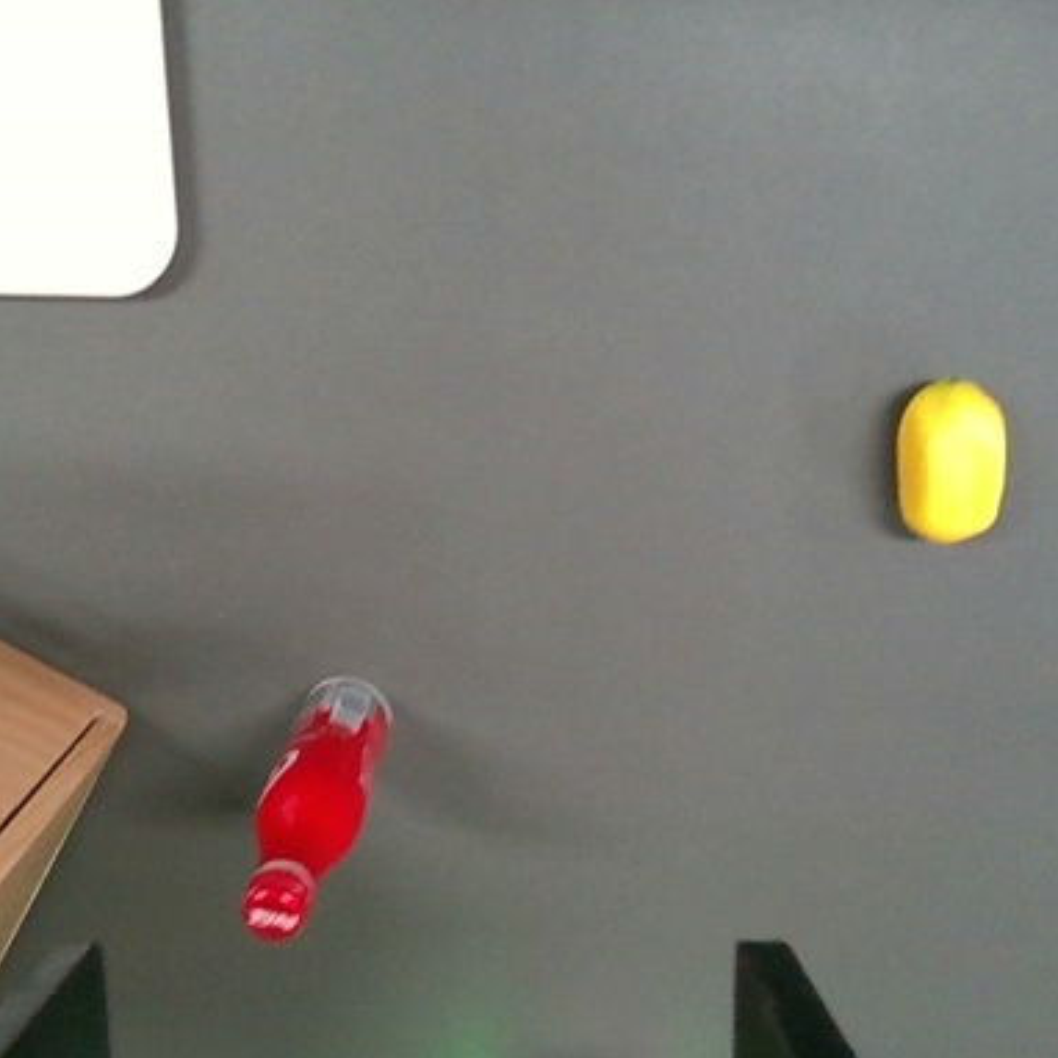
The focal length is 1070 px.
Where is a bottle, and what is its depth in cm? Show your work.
Pixel: (317, 787)
Edge pixels: (267, 787), (359, 832)
Size in the image = √((359 − 267)² + (832 − 787)²) = 102 px
Actual size ≈ 5.0 cm
Distance = focal length × actual size / size in the image = 1070 × 5.0 / 102 = 52.5 cm
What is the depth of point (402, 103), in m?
0.507
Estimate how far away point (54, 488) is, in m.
0.585
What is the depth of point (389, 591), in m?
0.598
